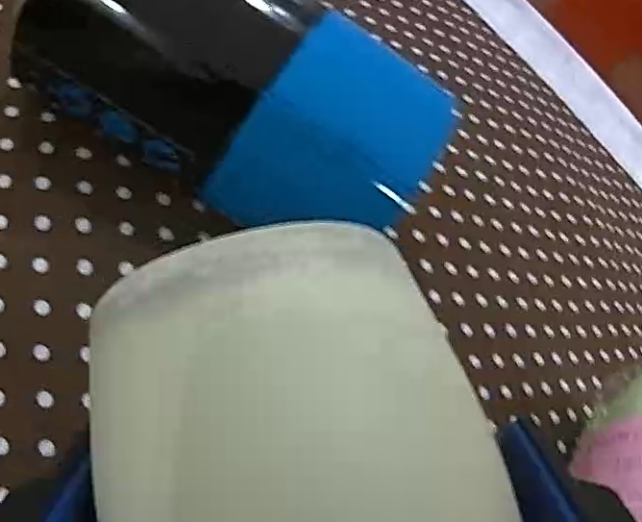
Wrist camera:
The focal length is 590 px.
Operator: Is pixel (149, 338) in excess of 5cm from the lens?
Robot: Yep
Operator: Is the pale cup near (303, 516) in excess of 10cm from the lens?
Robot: Nope
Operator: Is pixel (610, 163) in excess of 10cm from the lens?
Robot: Yep
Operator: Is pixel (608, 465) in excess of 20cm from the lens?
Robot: Nope
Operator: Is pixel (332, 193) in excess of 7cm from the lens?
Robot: Yep
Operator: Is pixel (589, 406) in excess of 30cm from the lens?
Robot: Nope
